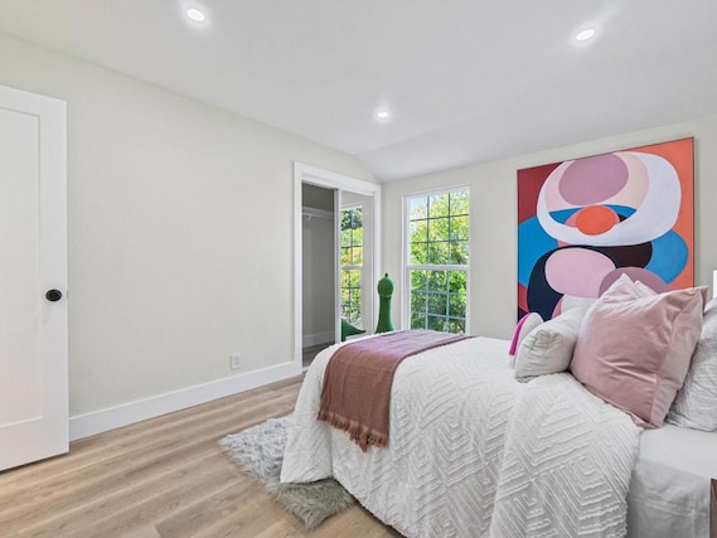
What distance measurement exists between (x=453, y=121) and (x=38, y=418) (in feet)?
12.1

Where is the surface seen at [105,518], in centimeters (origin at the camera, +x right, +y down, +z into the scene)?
(-113, 111, 152)

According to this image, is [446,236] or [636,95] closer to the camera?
[636,95]

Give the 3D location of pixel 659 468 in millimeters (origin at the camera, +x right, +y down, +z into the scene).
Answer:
(820, 542, 938)

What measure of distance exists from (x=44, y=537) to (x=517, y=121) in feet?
12.9

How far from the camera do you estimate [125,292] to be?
244cm

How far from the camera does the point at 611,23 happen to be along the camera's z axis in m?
1.86

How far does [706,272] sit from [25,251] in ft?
14.6

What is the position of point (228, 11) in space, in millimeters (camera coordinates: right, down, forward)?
(-683, -1352, 1802)

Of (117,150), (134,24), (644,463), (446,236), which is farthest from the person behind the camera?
(446,236)

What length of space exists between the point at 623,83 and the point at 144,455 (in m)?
3.96

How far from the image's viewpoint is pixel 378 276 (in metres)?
4.51

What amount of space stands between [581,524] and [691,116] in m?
2.98

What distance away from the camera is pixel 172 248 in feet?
8.76

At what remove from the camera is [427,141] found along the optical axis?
11.6 ft

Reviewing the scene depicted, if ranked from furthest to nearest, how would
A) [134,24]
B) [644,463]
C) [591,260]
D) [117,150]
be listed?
[591,260]
[117,150]
[134,24]
[644,463]

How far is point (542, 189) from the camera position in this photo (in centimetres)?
321

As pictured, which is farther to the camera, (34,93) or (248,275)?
(248,275)

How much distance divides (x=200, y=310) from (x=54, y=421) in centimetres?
110

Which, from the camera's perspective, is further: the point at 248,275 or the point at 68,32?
the point at 248,275

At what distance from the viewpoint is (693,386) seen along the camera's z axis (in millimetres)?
1107

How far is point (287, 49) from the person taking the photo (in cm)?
212

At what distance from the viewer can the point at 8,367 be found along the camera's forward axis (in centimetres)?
189
